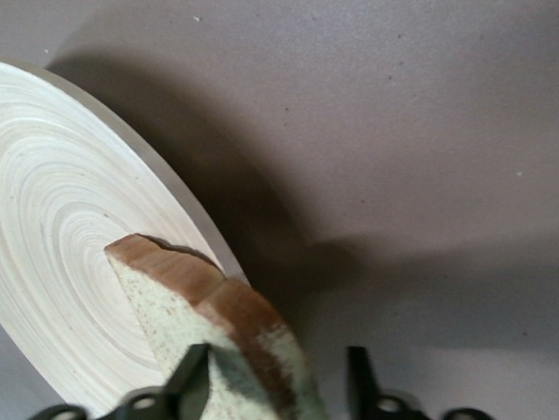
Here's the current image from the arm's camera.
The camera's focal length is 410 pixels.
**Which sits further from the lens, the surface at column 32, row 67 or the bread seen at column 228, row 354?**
the surface at column 32, row 67

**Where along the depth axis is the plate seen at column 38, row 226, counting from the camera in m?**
around 0.295 meters

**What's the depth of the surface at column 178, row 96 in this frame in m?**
around 0.197 meters

